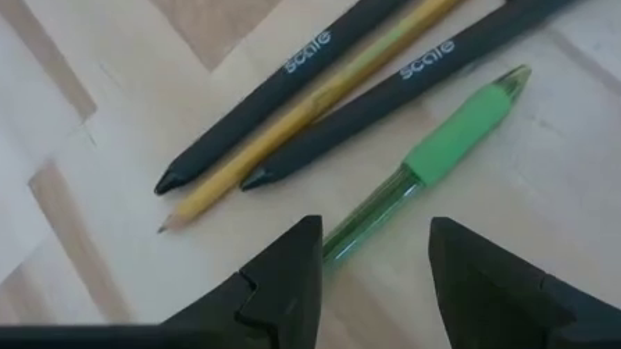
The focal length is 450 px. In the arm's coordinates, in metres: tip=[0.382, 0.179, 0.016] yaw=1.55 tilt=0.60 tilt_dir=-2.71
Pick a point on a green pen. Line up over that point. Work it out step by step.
Green pen: at (439, 152)
Spot straight below the gripper: (398, 234)
Offset right in the picture ≈ 0.014 m
Offset up in the picture ≈ 0.023 m
Picture right, in the arm's axes = (cos(yaw), sin(yaw)) = (cos(1.55), sin(1.55)) = (0.021, 1.000)
Picture up, in the arm's axes = (-sin(yaw), cos(yaw)) = (-1.000, 0.021)
Move = offset right × picture right + offset up × picture up = 0.014 × (0.021, 1.000) + 0.023 × (-1.000, 0.021) = (-0.023, 0.014) m
Target = tip + move = (0.382, 0.179) + (-0.023, 0.014) = (0.359, 0.193) m
Length of the move = √((-0.023)² + 0.014²) = 0.027 m
Lined up before moving (within 0.02 m)? 0.027 ≥ 0.02, so no
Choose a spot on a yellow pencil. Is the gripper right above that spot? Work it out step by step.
Yellow pencil: at (192, 209)
Spot straight below the gripper: (398, 234)
Offset right in the picture ≈ -0.071 m
Offset up in the picture ≈ 0.008 m
Picture right, in the arm's axes = (cos(yaw), sin(yaw)) = (cos(1.55), sin(1.55)) = (0.021, 1.000)
Picture up, in the arm's axes = (-sin(yaw), cos(yaw)) = (-1.000, 0.021)
Move = offset right × picture right + offset up × picture up = -0.071 × (0.021, 1.000) + 0.008 × (-1.000, 0.021) = (-0.009, -0.071) m
Target = tip + move = (0.382, 0.179) + (-0.009, -0.071) = (0.373, 0.108) m
Length of the move = √((-0.009)² + (-0.071)²) = 0.072 m
Lined up (within 0.02 m)? 0.072 ≥ 0.02, so no
